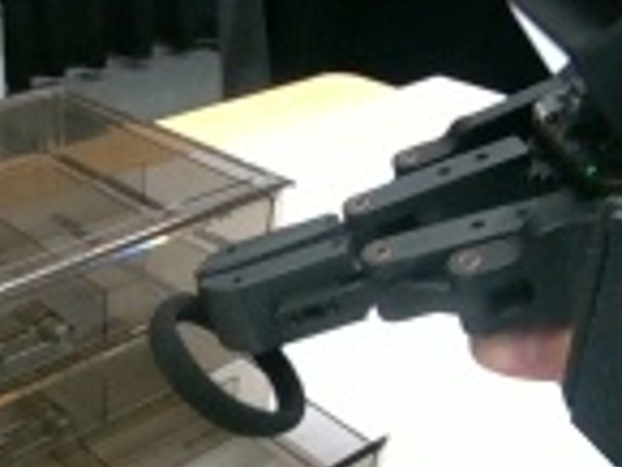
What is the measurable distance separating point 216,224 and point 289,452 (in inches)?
4.01

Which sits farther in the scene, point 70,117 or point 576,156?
point 70,117

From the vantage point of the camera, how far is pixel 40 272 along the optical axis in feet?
0.838

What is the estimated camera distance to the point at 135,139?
0.362 metres

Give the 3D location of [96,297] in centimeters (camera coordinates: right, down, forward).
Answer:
(-6.5, 2.0, 27.8)

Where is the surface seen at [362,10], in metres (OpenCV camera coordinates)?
(0.072, -0.356, 1.566)

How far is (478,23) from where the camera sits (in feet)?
4.447

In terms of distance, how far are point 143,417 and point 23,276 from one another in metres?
0.088

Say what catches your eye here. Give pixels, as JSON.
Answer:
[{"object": "ring", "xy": [216, 400]}]

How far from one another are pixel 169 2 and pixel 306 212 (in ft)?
7.288

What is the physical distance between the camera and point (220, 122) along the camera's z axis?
696 mm

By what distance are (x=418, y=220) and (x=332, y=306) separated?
37 millimetres

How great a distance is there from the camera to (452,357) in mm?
442

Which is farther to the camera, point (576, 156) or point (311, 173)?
point (311, 173)

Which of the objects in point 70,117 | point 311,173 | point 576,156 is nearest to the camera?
point 576,156

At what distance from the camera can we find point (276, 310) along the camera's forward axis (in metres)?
0.244

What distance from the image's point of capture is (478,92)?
809 millimetres

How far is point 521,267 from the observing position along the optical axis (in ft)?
0.742
